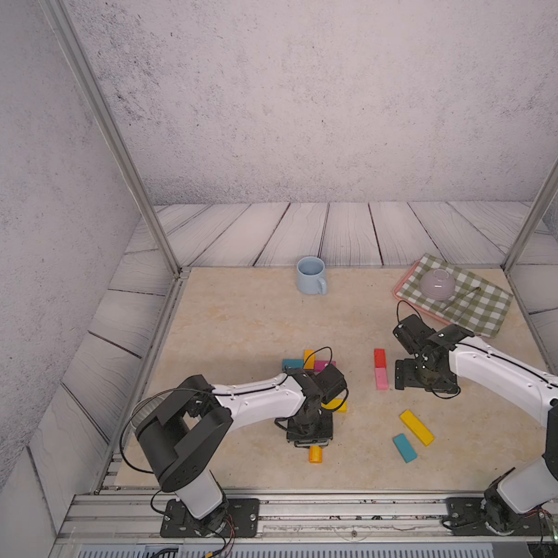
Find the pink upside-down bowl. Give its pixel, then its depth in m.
(437, 284), 1.128 m
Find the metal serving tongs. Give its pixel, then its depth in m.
(478, 288), 1.155 m
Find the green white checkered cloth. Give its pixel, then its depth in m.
(474, 295), 1.147 m
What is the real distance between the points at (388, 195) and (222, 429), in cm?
84.2
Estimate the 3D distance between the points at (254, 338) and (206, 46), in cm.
73.6
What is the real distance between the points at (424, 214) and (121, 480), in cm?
108.5
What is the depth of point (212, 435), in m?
0.445
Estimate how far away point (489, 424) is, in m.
0.885
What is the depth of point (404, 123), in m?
0.904
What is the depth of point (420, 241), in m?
1.200
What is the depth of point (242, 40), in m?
0.767
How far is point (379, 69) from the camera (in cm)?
81.0
